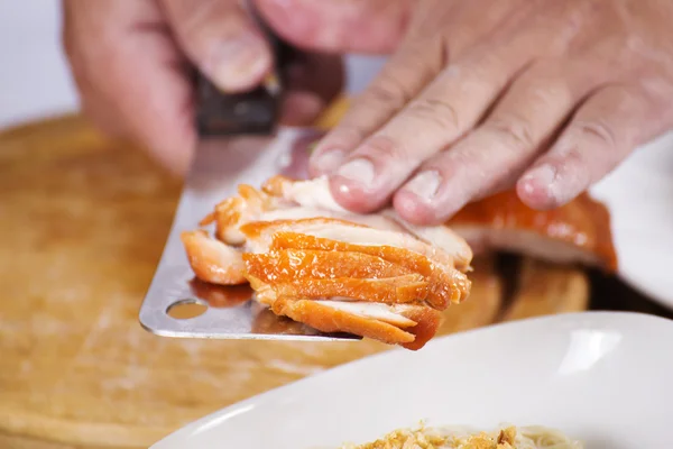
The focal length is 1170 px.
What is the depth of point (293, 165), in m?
0.56
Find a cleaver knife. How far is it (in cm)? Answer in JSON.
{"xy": [218, 180], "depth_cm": 54.1}
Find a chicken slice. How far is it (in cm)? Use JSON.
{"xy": [341, 234], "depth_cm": 43.5}
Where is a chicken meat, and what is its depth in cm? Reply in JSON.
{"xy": [332, 262], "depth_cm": 42.0}
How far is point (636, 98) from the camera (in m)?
0.52
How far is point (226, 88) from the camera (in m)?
0.62
